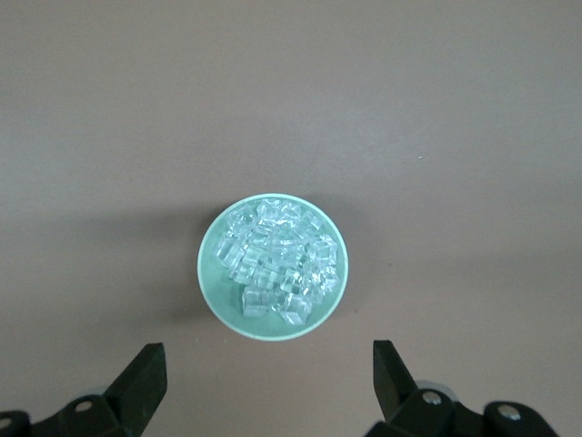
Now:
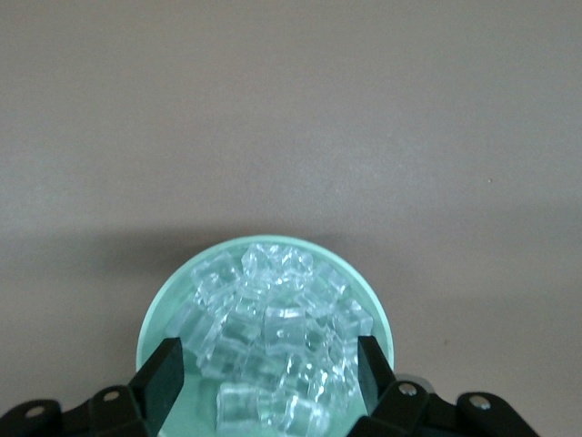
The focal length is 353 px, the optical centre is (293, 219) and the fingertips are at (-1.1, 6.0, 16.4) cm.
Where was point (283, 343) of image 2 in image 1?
[283, 261]
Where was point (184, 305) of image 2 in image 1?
[221, 238]
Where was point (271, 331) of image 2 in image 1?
[275, 254]
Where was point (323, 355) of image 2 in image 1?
[308, 269]
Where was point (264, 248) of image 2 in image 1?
[270, 202]
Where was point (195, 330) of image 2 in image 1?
[228, 254]
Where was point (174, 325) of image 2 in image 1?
[215, 251]
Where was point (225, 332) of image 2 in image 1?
[247, 255]
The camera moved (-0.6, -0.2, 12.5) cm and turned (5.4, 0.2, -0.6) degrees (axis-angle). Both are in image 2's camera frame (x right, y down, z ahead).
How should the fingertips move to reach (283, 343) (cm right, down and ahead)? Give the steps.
Same point in image 1: (283, 261)
Lens distortion: small
Without the rotation = (283, 261) rotated by (-5.4, -0.2, 0.6) degrees = (281, 295)
Shift in y = 295 - 343 = -48 px
Pixels from centre = 295 - 219 = 76 px
Depth = (focal length * move down - pixels from centre * move ahead) / shift = (353 * (-0.2) - 76 * 12.5) / (-48) = (-70.6 - 950) / (-48) = -1020.6 / (-48) = 21.3 cm
Right of the camera = (x - centre x) * depth / focal length = (283 - 293) * 21.3 / 353 = -0.6 cm
Down from the camera = (y - centre y) * depth / focal length = (343 - 219) * 21.3 / 353 = 7.5 cm
Offset = (right, down, depth) - fingertips = (-0.6, 7.5, 21.3) - (-1.1, 6.0, 16.4) = (0.5, 1.5, 4.9) cm
Between the fingers? no
